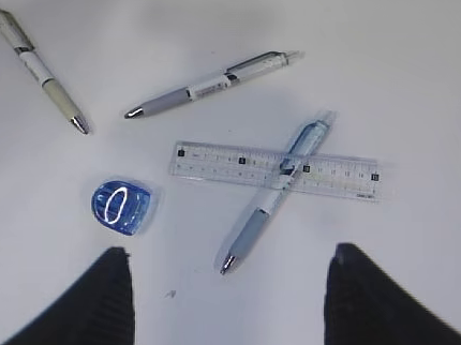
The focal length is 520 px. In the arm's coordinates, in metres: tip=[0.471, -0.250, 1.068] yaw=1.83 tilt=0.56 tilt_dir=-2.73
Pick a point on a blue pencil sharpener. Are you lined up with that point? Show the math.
Blue pencil sharpener: pixel (119, 203)
Going straight down, the gripper lands at: (253, 230)
Error right in the image ~ -0.099 m
Error up in the image ~ 0.021 m
Image right, in the arm's axes = (cos(yaw), sin(yaw)) = (cos(1.83), sin(1.83)) = (-0.256, 0.967)
Image up, in the arm's axes = (-sin(yaw), cos(yaw)) = (-0.967, -0.256)
Move = error right * image right + error up * image up = -0.099 * (-0.256, 0.967) + 0.021 * (-0.967, -0.256) = (0.005, -0.101) m
New position = tip + move = (0.471, -0.250) + (0.005, -0.101) = (0.476, -0.351) m
Length of the move = sqrt(0.005**2 + (-0.101)**2) = 0.101 m
Lined up (within 0.02 m)? 0.101 >= 0.02, so no
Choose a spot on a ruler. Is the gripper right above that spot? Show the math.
Ruler: pixel (339, 176)
Going straight down, the gripper lands at: (253, 230)
Error right in the image ~ 0.065 m
Error up in the image ~ 0.040 m
Image right, in the arm's axes = (cos(yaw), sin(yaw)) = (cos(1.83), sin(1.83)) = (-0.256, 0.967)
Image up, in the arm's axes = (-sin(yaw), cos(yaw)) = (-0.967, -0.256)
Move = error right * image right + error up * image up = 0.065 * (-0.256, 0.967) + 0.040 * (-0.967, -0.256) = (-0.055, 0.053) m
New position = tip + move = (0.471, -0.250) + (-0.055, 0.053) = (0.416, -0.197) m
Length of the move = sqrt((-0.055)**2 + 0.053**2) = 0.076 m
Lined up (within 0.02 m)? 0.076 >= 0.02, so no
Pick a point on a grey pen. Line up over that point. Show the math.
Grey pen: pixel (3, 19)
Going straight down, the gripper lands at: (253, 230)
Error right in the image ~ -0.206 m
Error up in the image ~ 0.177 m
Image right, in the arm's axes = (cos(yaw), sin(yaw)) = (cos(1.83), sin(1.83)) = (-0.256, 0.967)
Image up, in the arm's axes = (-sin(yaw), cos(yaw)) = (-0.967, -0.256)
Move = error right * image right + error up * image up = -0.206 * (-0.256, 0.967) + 0.177 * (-0.967, -0.256) = (-0.118, -0.245) m
New position = tip + move = (0.471, -0.250) + (-0.118, -0.245) = (0.353, -0.495) m
Length of the move = sqrt((-0.118)**2 + (-0.245)**2) = 0.272 m
Lined up to begin with (within 0.02 m)? 0.272 >= 0.02, so no
